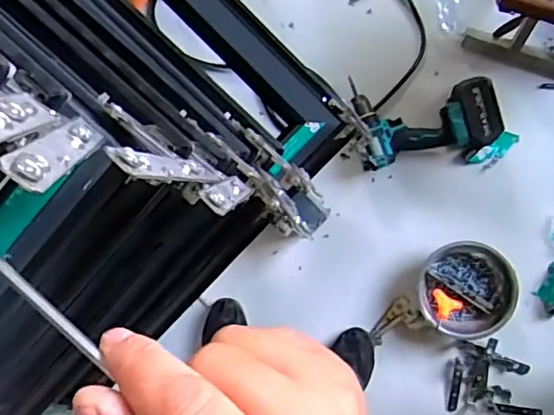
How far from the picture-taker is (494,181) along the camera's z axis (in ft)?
3.458

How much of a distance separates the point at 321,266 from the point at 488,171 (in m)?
0.375

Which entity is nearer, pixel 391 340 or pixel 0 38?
pixel 0 38

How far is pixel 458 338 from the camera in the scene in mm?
1091

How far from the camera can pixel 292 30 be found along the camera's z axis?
108.9cm

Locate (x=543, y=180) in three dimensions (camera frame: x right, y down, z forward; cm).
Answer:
(50.9, -5.1, 104.0)

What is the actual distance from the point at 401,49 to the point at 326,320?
553 millimetres

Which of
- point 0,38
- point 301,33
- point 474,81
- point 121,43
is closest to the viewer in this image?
point 0,38

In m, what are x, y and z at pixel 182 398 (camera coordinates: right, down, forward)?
(-0.028, 0.058, 0.171)

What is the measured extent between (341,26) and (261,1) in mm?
164

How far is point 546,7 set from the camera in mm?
764

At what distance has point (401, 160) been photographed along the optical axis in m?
1.081

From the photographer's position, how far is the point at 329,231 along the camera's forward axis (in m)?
1.115

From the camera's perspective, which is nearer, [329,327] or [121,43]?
[121,43]

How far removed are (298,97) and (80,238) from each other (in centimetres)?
48.8

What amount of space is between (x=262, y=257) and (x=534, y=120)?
1.940ft

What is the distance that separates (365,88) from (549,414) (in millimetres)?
728

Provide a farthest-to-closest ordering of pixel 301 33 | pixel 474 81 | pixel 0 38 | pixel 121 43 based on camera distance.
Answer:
1. pixel 301 33
2. pixel 474 81
3. pixel 121 43
4. pixel 0 38

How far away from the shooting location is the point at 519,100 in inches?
40.58

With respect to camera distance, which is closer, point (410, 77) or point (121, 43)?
point (121, 43)

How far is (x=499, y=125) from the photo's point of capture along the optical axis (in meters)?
0.988

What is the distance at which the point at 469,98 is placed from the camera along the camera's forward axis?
0.981 meters

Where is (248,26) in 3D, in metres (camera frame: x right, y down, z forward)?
(-0.044, -0.280, 0.867)
